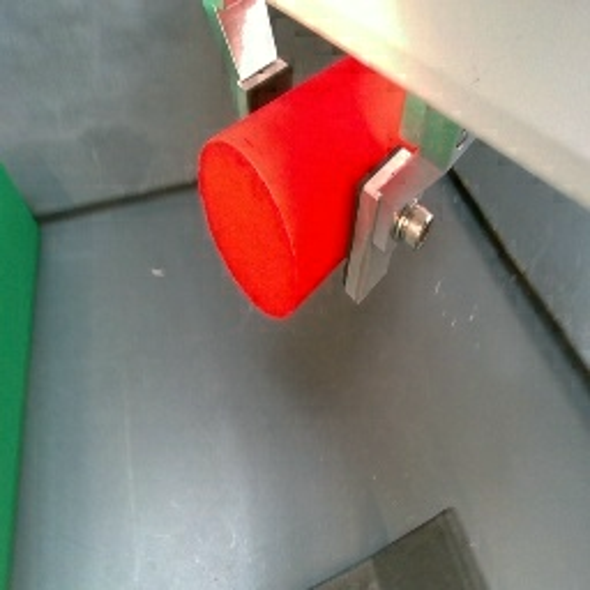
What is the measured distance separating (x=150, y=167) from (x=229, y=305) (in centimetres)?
9.9

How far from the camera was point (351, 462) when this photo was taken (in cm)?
18.4

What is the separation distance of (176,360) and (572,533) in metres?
0.21

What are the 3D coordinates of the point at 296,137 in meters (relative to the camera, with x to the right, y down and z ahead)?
(0.003, -0.038, 0.115)

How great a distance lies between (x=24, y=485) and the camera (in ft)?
0.57

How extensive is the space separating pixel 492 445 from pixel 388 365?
0.06 m

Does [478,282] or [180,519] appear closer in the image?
[180,519]

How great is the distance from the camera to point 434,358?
0.21 m

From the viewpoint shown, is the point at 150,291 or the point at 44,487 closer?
the point at 44,487

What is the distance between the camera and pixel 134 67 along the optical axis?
0.24 m

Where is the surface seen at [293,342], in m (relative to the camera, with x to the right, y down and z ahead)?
(0.003, 0.020, 0.214)

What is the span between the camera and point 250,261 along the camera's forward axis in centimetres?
13.0

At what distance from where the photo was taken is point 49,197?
0.24 meters

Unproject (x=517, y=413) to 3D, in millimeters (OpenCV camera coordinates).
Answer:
(127, 48, 199)

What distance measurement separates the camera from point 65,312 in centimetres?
21.7

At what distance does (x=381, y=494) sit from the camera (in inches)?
6.99

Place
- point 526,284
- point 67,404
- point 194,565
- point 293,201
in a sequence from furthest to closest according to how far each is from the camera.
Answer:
point 526,284
point 67,404
point 194,565
point 293,201

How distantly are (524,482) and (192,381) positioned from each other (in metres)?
0.18

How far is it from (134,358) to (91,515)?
0.06m

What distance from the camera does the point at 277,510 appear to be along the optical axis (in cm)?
17.2

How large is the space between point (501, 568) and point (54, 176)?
30.8cm

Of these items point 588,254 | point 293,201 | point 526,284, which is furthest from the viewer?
point 526,284

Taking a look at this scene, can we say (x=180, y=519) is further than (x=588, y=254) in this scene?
No
